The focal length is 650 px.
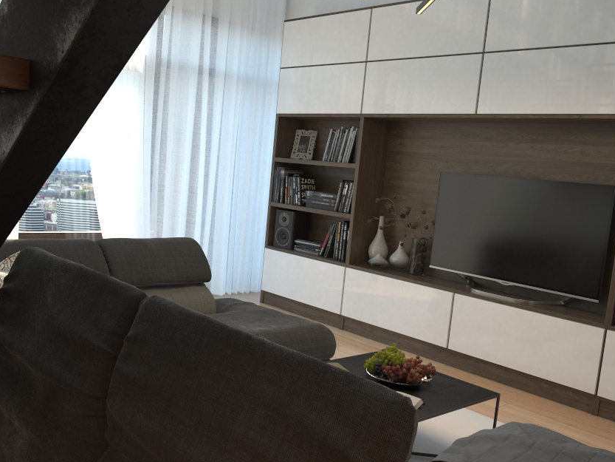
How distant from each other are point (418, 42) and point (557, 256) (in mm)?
1750

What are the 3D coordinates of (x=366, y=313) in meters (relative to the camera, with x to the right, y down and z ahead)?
(0.45, 0.63, 5.00)

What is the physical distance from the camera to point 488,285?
15.2 ft

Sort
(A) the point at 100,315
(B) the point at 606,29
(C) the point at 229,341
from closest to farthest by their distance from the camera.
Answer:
(C) the point at 229,341 → (A) the point at 100,315 → (B) the point at 606,29

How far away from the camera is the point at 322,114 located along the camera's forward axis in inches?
211

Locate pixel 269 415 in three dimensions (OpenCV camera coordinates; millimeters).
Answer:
(-54, 258, 911)

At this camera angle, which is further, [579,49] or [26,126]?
[579,49]

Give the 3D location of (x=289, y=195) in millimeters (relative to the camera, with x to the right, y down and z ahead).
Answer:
(-155, -307, 5681)

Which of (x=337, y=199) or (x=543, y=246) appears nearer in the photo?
(x=543, y=246)

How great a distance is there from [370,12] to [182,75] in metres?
1.61

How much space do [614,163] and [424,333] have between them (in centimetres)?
163

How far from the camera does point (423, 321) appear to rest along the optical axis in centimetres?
462

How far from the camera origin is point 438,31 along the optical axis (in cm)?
454

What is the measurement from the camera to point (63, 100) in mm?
1083

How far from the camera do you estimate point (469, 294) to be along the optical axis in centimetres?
437

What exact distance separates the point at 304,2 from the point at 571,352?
384 cm

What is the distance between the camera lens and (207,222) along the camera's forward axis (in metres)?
5.79

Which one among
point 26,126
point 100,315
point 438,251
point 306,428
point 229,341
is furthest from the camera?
point 438,251

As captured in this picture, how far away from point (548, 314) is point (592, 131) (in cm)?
116

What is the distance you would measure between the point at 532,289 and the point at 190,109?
3078 millimetres

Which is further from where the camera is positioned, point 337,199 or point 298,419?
point 337,199

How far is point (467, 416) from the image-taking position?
11.5 ft

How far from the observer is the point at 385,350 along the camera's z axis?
299cm
